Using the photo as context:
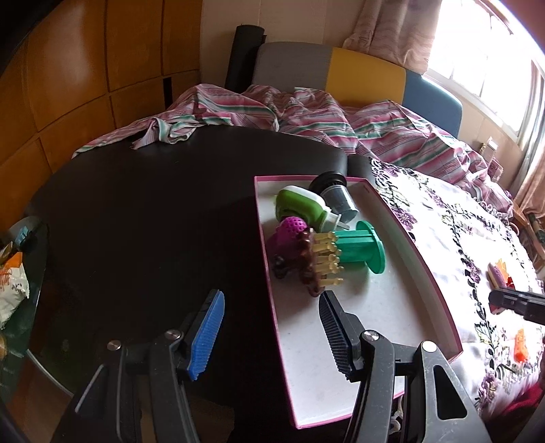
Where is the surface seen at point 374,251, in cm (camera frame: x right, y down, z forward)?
(11.5, 1.4, 21.2)

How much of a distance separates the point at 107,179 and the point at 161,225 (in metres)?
0.250

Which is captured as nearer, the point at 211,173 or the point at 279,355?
the point at 279,355

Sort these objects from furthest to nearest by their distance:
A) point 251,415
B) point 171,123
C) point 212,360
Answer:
point 171,123 → point 212,360 → point 251,415

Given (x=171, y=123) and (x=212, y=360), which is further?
(x=171, y=123)

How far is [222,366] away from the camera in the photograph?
15.8 cm

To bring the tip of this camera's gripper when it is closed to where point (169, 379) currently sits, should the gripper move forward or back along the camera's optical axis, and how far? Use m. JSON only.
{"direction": "back", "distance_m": 0.079}

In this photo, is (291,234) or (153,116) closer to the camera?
(291,234)

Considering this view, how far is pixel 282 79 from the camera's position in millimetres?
817

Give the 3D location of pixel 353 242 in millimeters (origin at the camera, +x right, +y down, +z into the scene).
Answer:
(87, 4, 209)

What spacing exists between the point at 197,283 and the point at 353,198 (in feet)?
0.876

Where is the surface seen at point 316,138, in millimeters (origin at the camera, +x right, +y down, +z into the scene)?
(135, -291, 552)

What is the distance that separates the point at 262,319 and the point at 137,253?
0.178 m

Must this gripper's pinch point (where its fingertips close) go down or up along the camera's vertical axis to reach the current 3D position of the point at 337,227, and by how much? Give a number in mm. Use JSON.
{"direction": "up", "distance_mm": 48}

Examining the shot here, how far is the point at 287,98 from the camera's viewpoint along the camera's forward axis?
2.330 feet

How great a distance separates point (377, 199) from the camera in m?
0.293

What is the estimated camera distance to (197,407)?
0.128 meters

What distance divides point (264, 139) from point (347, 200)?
0.325m

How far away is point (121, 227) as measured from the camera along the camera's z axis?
0.844ft

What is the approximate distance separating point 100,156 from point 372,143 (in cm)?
88.9

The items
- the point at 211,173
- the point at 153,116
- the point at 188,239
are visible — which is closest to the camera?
the point at 188,239

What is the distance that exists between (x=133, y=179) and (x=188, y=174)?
0.406ft

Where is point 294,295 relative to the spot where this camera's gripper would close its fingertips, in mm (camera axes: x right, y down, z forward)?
(24, 22, 74)

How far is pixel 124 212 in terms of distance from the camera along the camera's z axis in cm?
27.8

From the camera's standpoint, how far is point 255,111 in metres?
0.577

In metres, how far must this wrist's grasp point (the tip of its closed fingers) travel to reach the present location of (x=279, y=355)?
0.057

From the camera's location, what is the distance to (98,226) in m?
0.254
